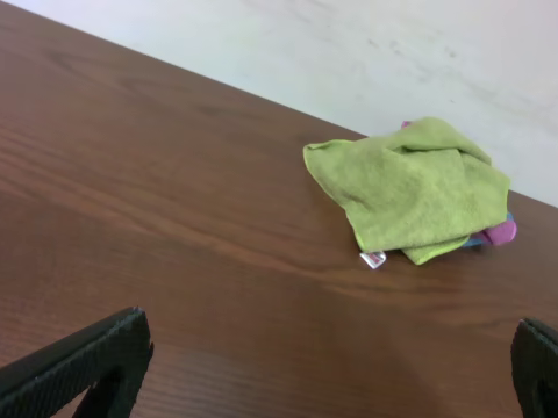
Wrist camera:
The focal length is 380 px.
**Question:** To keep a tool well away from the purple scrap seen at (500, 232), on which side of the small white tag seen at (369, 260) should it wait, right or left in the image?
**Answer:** left

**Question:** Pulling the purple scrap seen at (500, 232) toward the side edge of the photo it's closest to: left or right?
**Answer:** right

